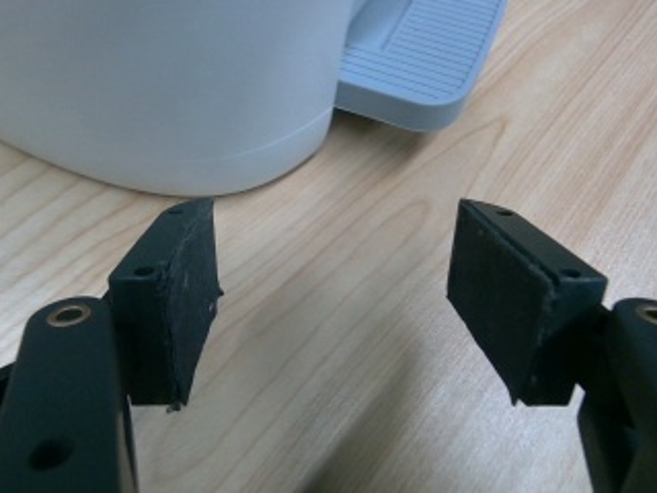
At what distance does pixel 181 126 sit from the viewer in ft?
0.36

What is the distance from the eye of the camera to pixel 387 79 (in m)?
0.12

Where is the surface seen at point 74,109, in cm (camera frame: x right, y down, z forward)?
(-6.5, -3.5, 10.9)

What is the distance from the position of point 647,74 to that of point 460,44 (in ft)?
0.32

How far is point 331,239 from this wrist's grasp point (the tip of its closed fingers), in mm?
22

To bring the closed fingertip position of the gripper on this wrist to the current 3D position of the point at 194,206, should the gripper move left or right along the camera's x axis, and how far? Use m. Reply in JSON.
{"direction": "left", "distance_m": 0.033}

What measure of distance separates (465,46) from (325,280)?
80mm

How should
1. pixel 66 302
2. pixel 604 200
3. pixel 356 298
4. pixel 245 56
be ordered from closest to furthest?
pixel 66 302
pixel 245 56
pixel 356 298
pixel 604 200

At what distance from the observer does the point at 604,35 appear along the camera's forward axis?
0.19m

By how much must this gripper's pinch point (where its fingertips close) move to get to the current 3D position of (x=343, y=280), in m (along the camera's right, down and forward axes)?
(0.001, 0.008, 0.015)

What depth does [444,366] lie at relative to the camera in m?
0.12

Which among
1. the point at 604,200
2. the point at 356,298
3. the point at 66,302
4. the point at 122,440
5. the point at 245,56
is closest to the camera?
the point at 122,440

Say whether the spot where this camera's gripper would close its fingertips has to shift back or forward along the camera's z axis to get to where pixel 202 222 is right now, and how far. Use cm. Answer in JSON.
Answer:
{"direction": "back", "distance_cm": 2.0}

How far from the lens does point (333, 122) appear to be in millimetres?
156

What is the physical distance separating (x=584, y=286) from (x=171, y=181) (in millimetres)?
104

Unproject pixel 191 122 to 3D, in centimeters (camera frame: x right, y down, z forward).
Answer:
(-3.4, -3.1, 10.8)

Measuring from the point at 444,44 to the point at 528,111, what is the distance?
5.1 cm

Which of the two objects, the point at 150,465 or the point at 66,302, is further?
the point at 150,465

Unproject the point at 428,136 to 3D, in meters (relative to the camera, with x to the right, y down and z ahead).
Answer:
(0.034, -0.038, 0.156)

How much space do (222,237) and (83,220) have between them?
4.2 centimetres

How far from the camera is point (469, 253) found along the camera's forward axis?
9.8 cm

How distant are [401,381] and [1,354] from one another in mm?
103

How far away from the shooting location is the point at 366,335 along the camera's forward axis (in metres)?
0.12

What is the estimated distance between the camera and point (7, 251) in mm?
122

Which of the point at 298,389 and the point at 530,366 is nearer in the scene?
the point at 530,366

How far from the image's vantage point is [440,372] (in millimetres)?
117

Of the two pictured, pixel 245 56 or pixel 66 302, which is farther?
pixel 245 56
